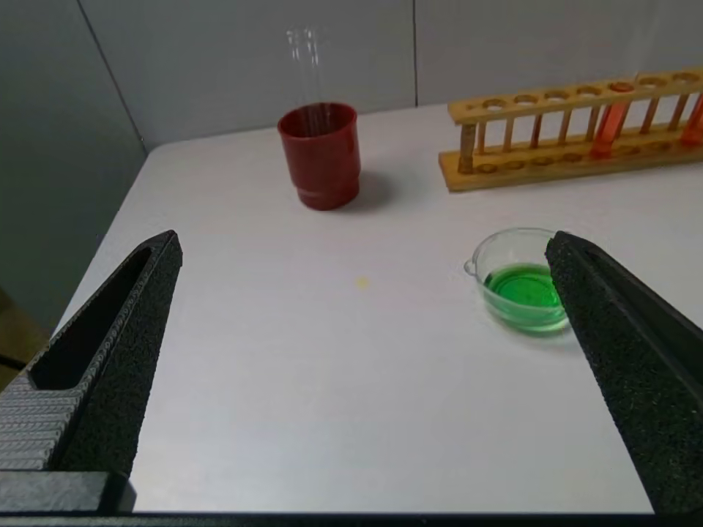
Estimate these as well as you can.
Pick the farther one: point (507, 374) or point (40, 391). I'd go with point (507, 374).
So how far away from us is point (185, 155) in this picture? The depth is 63.4 centimeters.
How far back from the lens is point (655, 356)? It's about 8.5 centimeters away.
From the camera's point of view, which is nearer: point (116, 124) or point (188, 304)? That would be point (188, 304).
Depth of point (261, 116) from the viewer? Its depth is about 67.4 centimeters.
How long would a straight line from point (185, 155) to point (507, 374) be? It comes to 50.1 centimeters.
